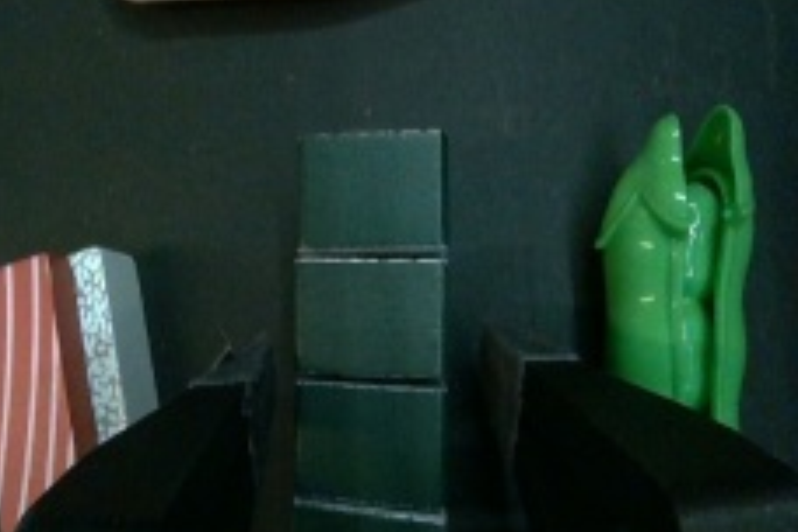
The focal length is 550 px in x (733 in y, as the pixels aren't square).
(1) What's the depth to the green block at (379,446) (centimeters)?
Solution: Roughly 12.1 centimeters from the viewpoint.
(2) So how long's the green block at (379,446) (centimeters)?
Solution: About 3.2 centimeters, I think.
